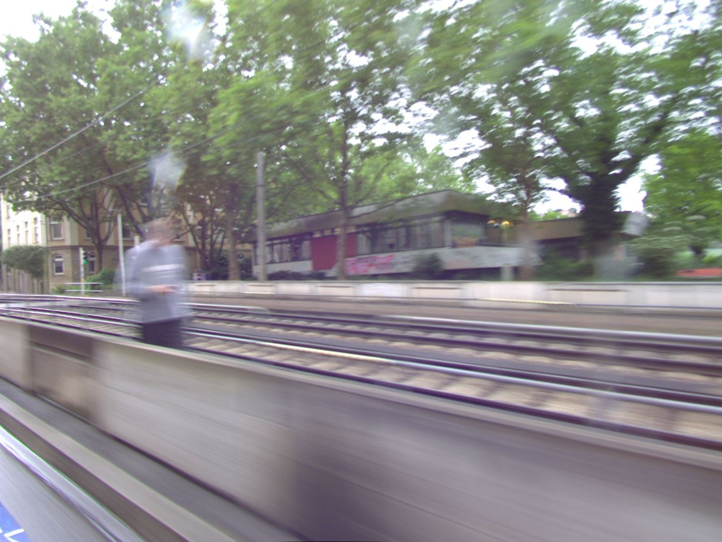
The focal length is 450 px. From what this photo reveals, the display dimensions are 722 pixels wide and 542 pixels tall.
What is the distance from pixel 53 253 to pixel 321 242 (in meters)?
32.6

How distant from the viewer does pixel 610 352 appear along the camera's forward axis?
7.23 meters

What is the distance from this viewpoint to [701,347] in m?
7.81

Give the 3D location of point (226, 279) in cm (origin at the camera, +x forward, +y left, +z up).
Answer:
(3852, 1170, -70)

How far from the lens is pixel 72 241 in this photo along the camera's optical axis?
156ft

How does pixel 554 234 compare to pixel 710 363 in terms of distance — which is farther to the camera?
pixel 554 234

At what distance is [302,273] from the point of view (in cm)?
3667

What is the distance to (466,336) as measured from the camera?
9.99m

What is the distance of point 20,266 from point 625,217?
202ft

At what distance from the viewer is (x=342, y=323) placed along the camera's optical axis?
12.5 m

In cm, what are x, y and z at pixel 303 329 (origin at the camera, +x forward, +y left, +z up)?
(1133, 146, -142)

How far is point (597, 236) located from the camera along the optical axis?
1061 inches

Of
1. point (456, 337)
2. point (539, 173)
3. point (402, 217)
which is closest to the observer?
point (456, 337)

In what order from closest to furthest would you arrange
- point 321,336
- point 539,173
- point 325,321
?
point 321,336
point 325,321
point 539,173

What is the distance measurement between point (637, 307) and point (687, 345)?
3.22 m

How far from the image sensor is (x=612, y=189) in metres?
26.1

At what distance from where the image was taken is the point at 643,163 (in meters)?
24.8

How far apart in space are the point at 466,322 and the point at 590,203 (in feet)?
64.9

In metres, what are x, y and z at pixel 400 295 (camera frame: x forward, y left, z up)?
(15.05, -1.29, -0.79)

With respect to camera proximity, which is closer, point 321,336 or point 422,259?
point 321,336

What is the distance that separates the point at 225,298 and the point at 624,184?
2720 cm

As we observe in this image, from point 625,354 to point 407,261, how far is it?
21.7 meters
